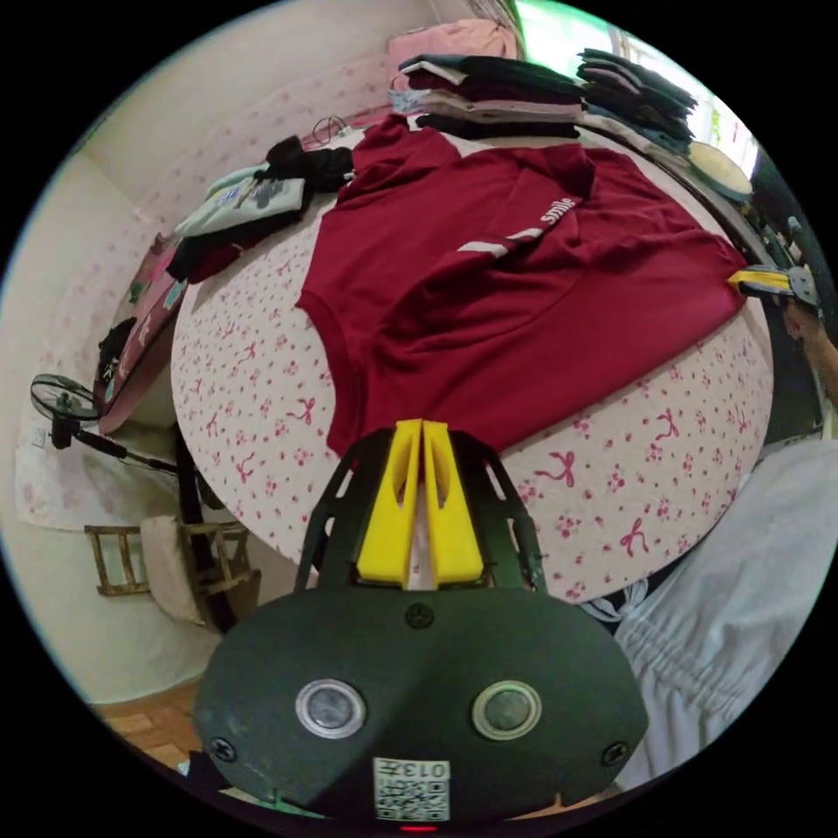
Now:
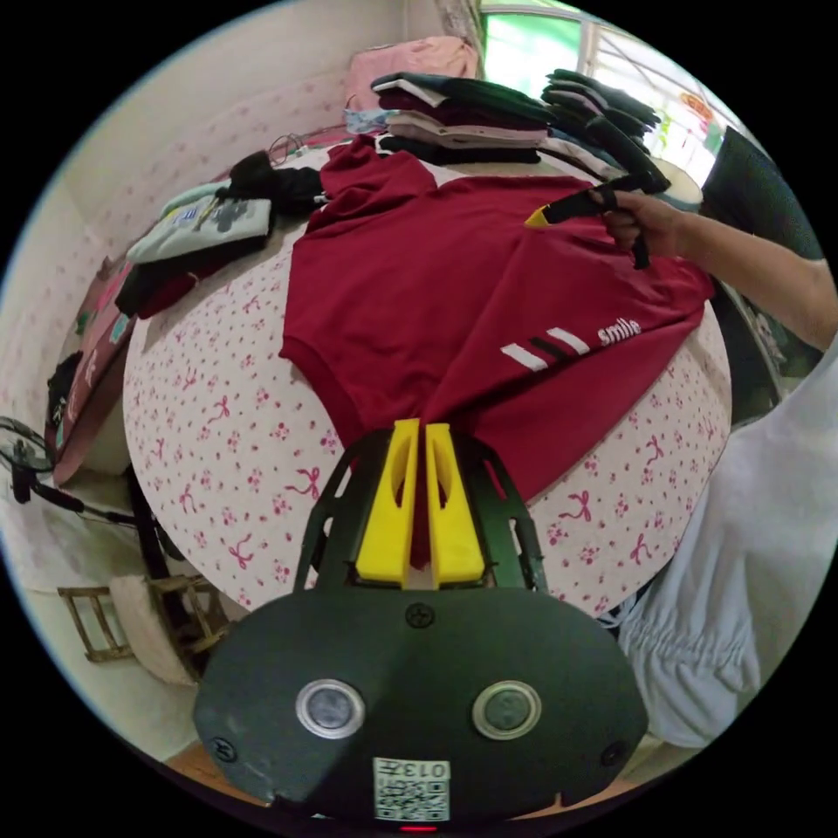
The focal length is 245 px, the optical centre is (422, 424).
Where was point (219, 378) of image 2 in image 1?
[251, 328]
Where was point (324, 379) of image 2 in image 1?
[329, 324]
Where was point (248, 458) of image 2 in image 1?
[264, 390]
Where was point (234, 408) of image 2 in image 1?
[259, 351]
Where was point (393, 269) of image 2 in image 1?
[404, 232]
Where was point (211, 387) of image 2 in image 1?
[244, 335]
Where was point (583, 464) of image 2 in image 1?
[572, 422]
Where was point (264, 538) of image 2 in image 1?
[264, 456]
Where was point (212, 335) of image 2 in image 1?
[250, 294]
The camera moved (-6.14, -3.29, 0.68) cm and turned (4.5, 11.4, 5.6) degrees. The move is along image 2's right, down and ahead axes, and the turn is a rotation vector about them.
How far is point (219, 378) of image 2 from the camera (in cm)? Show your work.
Match in image 1: (251, 328)
Lens distortion: too large to triangulate
Depth by eye ≈ 22.4 cm
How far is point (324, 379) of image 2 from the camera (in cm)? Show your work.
Match in image 1: (329, 324)
Lens distortion: too large to triangulate
Depth by eye ≈ 20.5 cm
